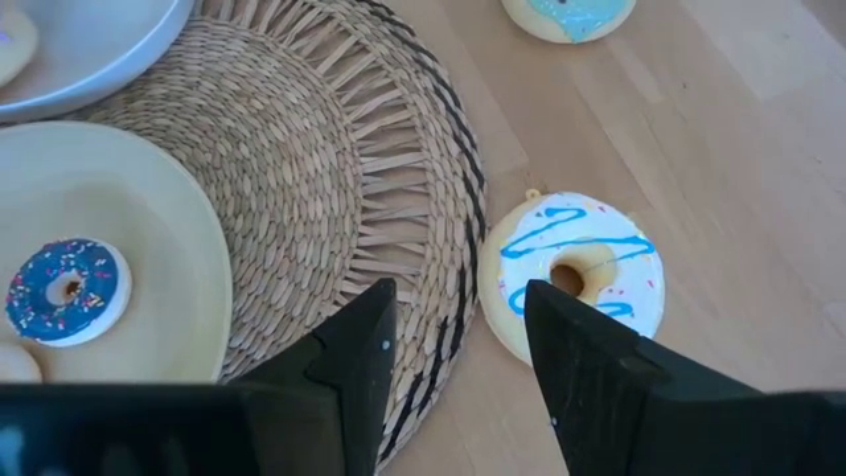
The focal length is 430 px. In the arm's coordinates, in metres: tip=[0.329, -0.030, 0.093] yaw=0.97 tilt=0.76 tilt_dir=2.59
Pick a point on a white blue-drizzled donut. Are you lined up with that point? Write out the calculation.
White blue-drizzled donut: at (580, 271)
Where the gripper would land if lowered vertically: (455, 359)
Error right in the image: about 0.058 m
Error up in the image: about 0.037 m
Image right, in the arm's axes = (cos(yaw), sin(yaw)) = (cos(0.97), sin(0.97)) = (0.565, 0.825)
Image up, in the arm's axes = (-sin(yaw), cos(yaw)) = (-0.825, 0.565)
Move = error right * image right + error up * image up = 0.058 * (0.565, 0.825) + 0.037 * (-0.825, 0.565) = (0.002, 0.069) m
Target = tip + move = (0.329, -0.030) + (0.002, 0.069) = (0.331, 0.039) m
Distance to move = sqrt(0.002^2 + 0.069^2) = 0.069 m
Lined up (within 0.02 m)? 0.069 >= 0.02, so no
